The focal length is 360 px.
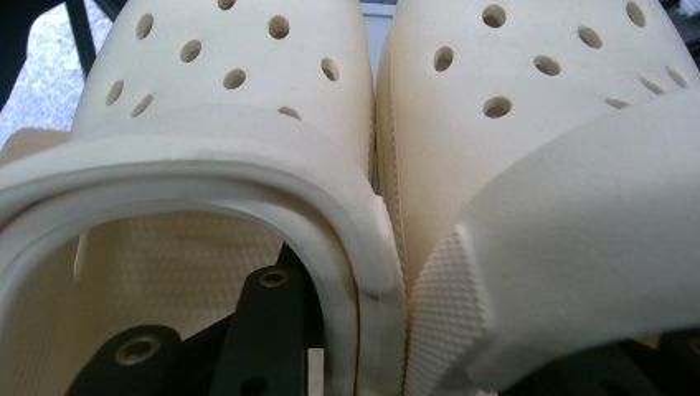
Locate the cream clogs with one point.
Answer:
(512,165)

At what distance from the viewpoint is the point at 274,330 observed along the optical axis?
6.0 cm
